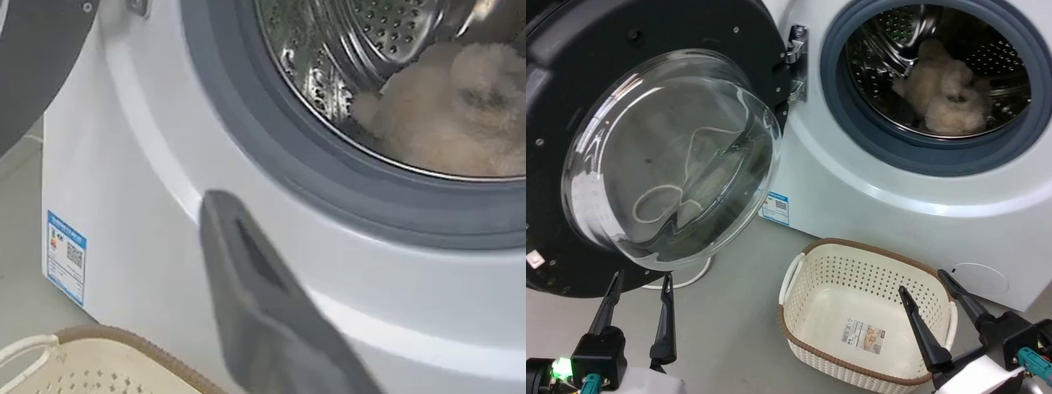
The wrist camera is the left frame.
**Please tell me the depth of the washing machine door seen at (67, 57) as seen from the camera. In cm, please. Roughly is fine.**
47 cm.

**Find the distance between the spot at (452, 38) and the camera. In cm, please. Roughly is fine.**
77 cm.

**Range to the spot at (64, 213)? In cm, please. Roughly is fine.**
66 cm.

**How far into the scene is the spot at (503, 231), counting from the camera? In cm, please. Roughly is fine.**
43 cm.

